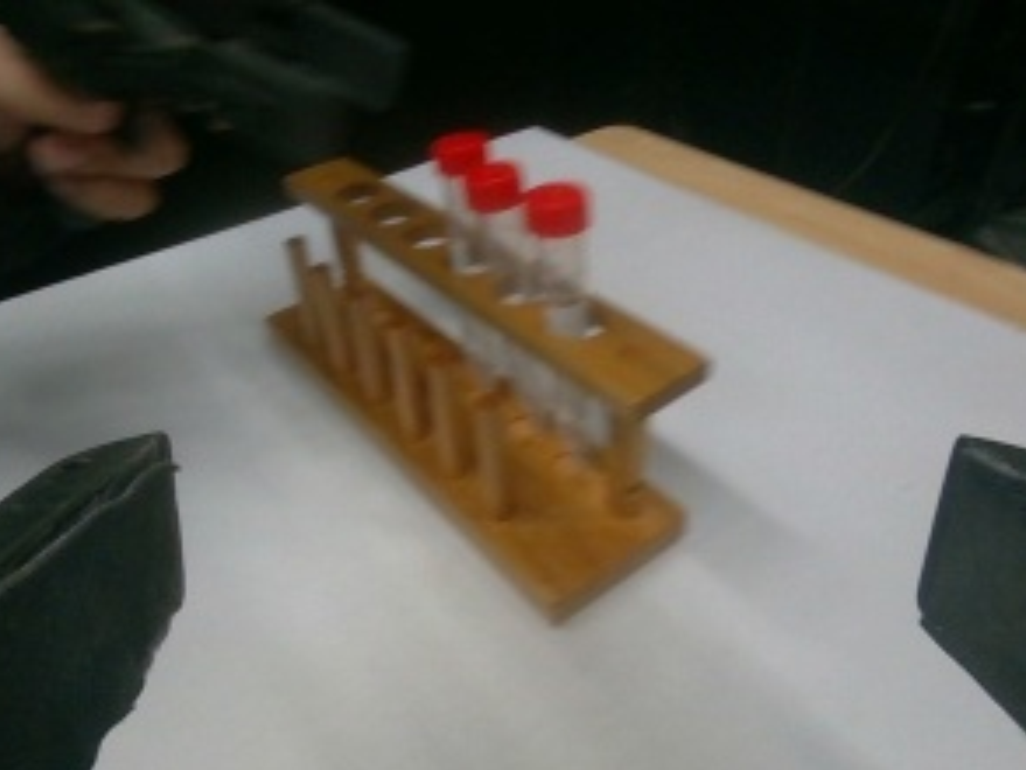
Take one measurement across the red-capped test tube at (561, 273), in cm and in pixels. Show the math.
Physical size ≈ 5.0 cm
Edge pixels: (556, 183), (565, 333)
Apparent size = √((565 - 556)² + (333 - 183)²) = 150 px
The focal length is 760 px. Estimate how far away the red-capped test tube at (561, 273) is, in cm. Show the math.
Distance = focal length × physical size / apparent size = 760 × 5.0 / 150 = 25.3 cm
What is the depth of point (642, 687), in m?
0.251
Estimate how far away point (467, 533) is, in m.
0.301
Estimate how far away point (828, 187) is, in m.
1.477
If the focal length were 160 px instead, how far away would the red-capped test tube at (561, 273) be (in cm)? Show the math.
Distance = focal length × physical size / apparent size = 160 × 5.0 / 150 = 5.3 cm
